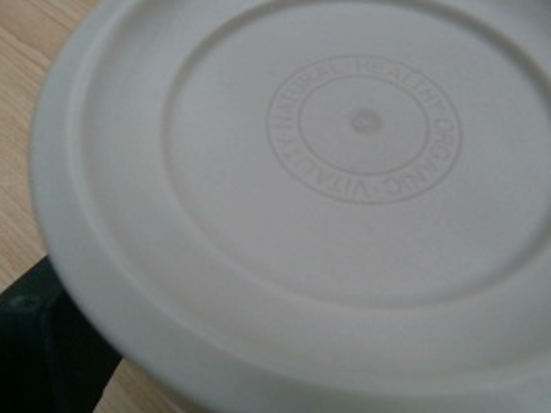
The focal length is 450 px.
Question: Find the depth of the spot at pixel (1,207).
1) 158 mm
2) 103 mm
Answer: 1

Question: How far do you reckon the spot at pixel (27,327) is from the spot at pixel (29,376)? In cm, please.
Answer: 0.9 cm.

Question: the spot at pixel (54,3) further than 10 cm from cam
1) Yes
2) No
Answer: 1

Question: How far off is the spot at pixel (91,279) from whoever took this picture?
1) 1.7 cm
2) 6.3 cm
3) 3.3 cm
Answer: 2

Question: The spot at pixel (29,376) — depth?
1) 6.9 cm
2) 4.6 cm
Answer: 1

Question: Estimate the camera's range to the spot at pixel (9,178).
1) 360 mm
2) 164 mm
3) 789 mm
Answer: 2

